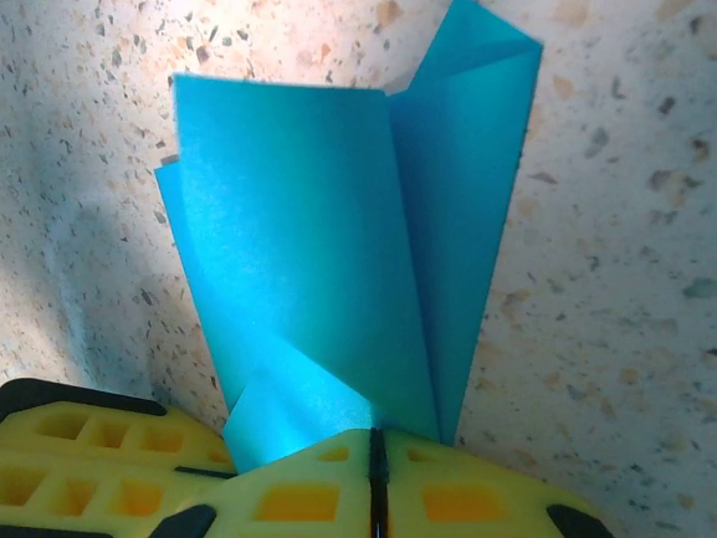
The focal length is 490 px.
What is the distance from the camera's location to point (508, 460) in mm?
77

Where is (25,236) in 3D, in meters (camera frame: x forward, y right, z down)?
(0.167, -0.113, -0.011)

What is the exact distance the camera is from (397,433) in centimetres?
8.6

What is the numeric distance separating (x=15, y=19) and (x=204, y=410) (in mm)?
112

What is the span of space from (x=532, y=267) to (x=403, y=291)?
0.020 meters

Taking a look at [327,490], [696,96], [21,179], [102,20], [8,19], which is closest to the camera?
[696,96]

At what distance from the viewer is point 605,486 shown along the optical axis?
0.068 metres

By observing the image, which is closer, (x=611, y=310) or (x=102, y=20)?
(x=611, y=310)

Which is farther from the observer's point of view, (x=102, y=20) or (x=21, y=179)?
(x=21, y=179)

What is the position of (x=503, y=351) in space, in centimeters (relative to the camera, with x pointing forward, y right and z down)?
(7.2, 2.2, 1.2)

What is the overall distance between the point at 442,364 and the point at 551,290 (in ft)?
0.071

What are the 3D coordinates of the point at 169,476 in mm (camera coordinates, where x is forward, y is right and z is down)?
(110, -43, 47)

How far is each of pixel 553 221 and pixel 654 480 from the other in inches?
1.49

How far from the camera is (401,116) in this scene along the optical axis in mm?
68

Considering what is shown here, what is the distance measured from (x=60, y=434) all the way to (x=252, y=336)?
6.0 cm

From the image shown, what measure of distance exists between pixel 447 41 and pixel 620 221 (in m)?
0.032

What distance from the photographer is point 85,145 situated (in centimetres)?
12.5

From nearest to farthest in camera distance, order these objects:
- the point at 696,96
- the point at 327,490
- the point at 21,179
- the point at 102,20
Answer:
the point at 696,96 < the point at 327,490 < the point at 102,20 < the point at 21,179

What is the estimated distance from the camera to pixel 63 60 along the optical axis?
119 millimetres

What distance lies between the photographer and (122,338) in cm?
14.6

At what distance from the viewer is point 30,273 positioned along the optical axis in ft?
0.572

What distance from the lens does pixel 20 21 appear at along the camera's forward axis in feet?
0.411

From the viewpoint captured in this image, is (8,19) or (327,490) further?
(8,19)
